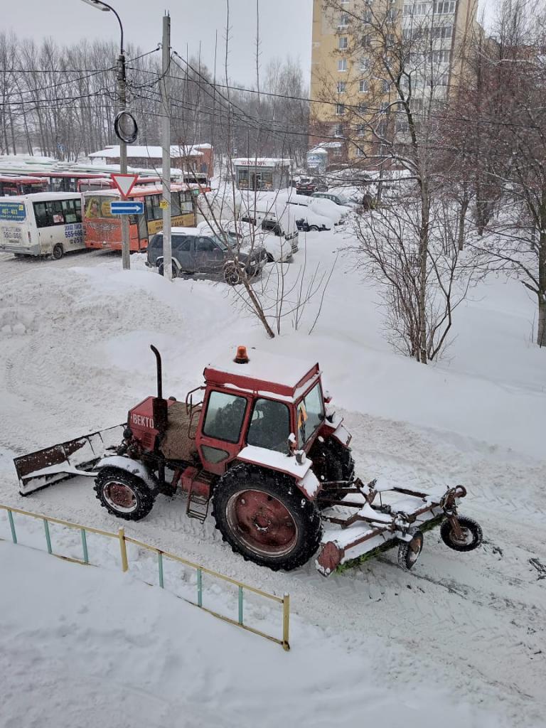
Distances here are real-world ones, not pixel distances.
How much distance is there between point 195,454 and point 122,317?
6.21 meters

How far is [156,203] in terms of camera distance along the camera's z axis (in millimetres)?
21641

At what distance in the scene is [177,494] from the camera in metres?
6.38

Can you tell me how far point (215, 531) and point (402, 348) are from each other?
6347mm

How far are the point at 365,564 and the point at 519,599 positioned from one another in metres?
1.48

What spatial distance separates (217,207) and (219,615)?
926 centimetres

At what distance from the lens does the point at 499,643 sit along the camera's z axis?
4543 mm

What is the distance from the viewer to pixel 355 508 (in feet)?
20.4

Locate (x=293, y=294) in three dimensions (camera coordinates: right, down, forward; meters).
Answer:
(0.55, -1.80, 13.40)

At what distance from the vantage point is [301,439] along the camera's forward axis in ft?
17.4

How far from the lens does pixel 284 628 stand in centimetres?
431

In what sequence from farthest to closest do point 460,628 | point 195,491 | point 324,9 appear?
point 324,9
point 195,491
point 460,628

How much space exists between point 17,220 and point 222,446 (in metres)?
17.1

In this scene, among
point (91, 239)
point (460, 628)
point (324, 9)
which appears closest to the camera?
point (460, 628)

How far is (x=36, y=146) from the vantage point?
2931 inches

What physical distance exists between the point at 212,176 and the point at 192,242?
77.9ft

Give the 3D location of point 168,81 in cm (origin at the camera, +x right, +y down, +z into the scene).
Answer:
(-230, -619, 1129)

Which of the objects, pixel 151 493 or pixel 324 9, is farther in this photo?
pixel 324 9

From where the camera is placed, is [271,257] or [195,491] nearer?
[195,491]

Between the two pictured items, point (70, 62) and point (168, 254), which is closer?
point (168, 254)

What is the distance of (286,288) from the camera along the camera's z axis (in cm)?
1432

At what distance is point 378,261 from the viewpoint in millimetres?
9781

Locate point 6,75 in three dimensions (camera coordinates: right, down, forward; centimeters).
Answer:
(-2910, -3150, 5619)
